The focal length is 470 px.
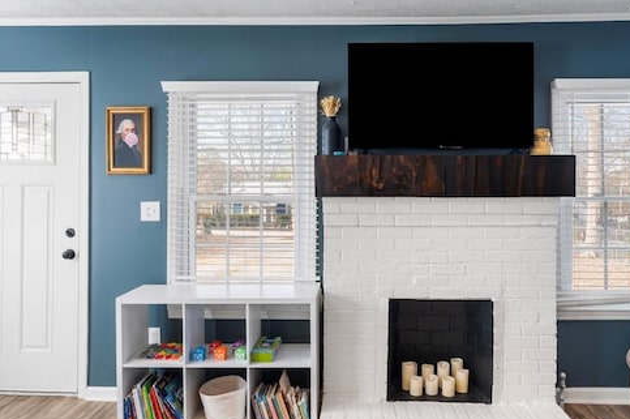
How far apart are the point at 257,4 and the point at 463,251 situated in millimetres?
1823

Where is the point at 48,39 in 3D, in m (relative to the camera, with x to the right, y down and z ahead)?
(-1.65, -1.06, 3.06)

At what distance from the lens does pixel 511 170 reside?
247cm

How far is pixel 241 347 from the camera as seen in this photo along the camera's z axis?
2.64 meters

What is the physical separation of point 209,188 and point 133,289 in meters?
0.78

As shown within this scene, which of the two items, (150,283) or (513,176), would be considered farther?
(150,283)

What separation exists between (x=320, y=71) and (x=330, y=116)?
352 mm

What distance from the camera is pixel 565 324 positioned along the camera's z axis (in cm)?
278

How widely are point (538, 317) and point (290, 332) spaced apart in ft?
4.80

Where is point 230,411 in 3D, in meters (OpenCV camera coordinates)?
(-0.45, 1.08, 2.57)

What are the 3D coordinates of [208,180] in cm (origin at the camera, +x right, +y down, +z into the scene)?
(-66, -18, 299)

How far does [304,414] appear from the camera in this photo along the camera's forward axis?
8.36 ft

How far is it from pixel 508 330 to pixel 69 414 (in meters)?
2.56

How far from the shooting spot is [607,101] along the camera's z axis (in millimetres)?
2724

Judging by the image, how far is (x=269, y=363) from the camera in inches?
101

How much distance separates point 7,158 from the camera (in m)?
3.09

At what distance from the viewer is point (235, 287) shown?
2.80 metres

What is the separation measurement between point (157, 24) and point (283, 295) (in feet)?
6.05

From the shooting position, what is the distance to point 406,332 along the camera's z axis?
2796 millimetres
